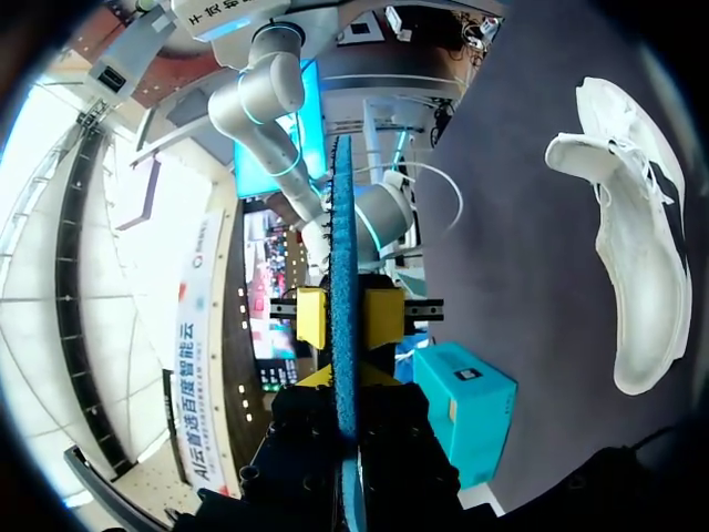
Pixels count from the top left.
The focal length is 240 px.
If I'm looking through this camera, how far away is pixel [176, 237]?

430.7 cm

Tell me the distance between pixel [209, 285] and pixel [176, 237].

144.6 cm

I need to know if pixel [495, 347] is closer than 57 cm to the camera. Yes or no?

yes

